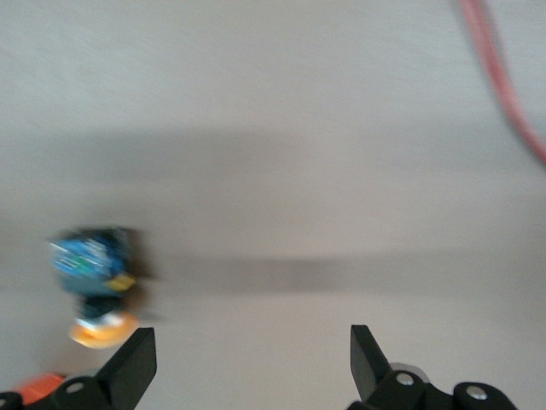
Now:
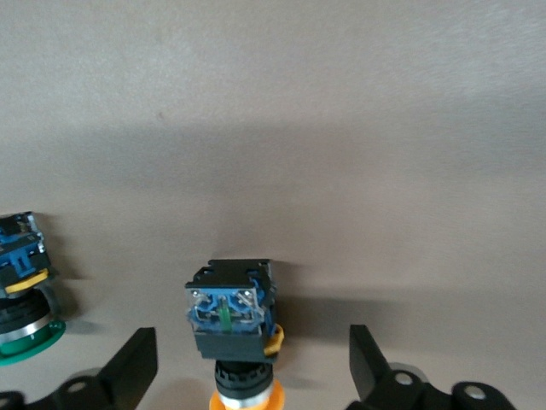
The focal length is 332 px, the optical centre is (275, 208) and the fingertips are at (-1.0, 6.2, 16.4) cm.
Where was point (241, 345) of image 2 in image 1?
[94, 284]
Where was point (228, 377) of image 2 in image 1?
[88, 309]
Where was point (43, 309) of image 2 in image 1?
out of view
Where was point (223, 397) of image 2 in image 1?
[85, 323]
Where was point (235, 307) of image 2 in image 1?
[89, 258]
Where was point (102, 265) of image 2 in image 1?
out of view
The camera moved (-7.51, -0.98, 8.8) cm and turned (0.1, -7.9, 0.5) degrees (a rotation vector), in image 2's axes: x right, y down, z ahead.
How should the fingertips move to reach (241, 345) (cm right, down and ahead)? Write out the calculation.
Match in image 1: (94, 284)
Lens distortion: small
Without the rotation = (94, 284) rotated by (-0.1, 7.9, -0.5) degrees = (150, 281)
Disparity in x = 150 − 241 = -91 px
Pixels from centre = 150 − 275 = -125 px
Depth = (focal length × move right − pixels from centre × move ahead) ÷ disparity = (332 × (-7.51) − (-125) × 8.8) ÷ (-91) = (-2493.32 − (-1100)) ÷ (-91) = -1393.32 ÷ (-91) = 15.3 cm
Right of the camera = (x − centre x) × depth ÷ focal length = (241 − 275) × 15.3 ÷ 332 = -1.6 cm
Down from the camera = (y − centre y) × depth ÷ focal length = (345 − 208) × 15.3 ÷ 332 = 6.3 cm
Offset = (right, down, depth) − fingertips = (-1.6, 6.3, 15.3) − (-1.0, 6.2, 16.4) = (-0.6, 0.1, -1.1) cm
Between the fingers? yes
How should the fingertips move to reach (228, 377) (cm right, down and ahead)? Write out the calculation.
Match in image 1: (88, 309)
Lens distortion: small
Without the rotation = (88, 309) rotated by (-0.1, 7.9, -0.5) degrees = (145, 305)
Disparity in x = 145 − 228 = -83 px
Pixels from centre = 145 − 275 = -130 px
Depth = (focal length × move right − pixels from centre × move ahead) ÷ disparity = (332 × (-7.51) − (-130) × 8.8) ÷ (-83) = (-2493.32 − (-1144)) ÷ (-83) = -1349.32 ÷ (-83) = 16.3 cm
Right of the camera = (x − centre x) × depth ÷ focal length = (228 − 275) × 16.3 ÷ 332 = -2.3 cm
Down from the camera = (y − centre y) × depth ÷ focal length = (377 − 208) × 16.3 ÷ 332 = 8.3 cm
Offset = (right, down, depth) − fingertips = (-2.3, 8.3, 16.3) − (-1.0, 6.2, 16.4) = (-1.3, 2.1, -0.1) cm
Between the fingers? no
